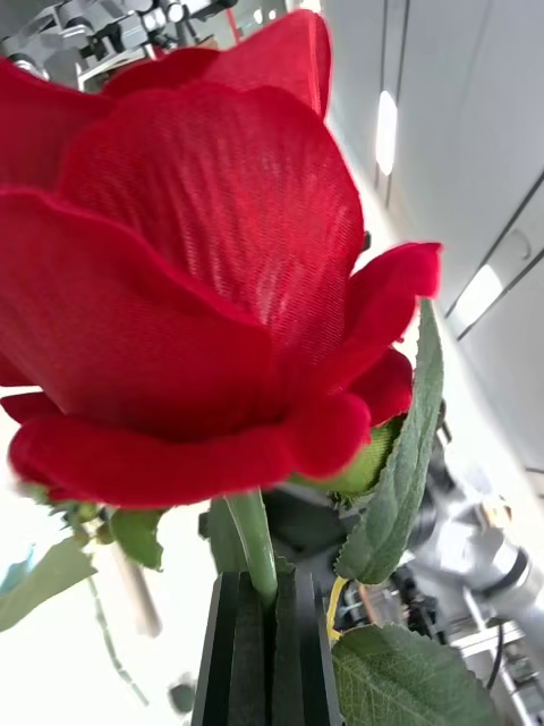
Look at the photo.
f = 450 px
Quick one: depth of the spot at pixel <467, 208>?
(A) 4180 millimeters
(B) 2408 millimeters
A
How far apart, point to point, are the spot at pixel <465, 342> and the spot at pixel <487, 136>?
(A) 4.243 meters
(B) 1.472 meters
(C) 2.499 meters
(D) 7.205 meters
C
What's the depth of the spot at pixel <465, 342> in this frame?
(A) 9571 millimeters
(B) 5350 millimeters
B
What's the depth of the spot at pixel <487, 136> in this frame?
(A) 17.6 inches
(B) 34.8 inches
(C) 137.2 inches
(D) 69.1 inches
C
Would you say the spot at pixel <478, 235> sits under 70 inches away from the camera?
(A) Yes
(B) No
B
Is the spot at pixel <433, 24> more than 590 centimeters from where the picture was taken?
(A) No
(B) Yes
A
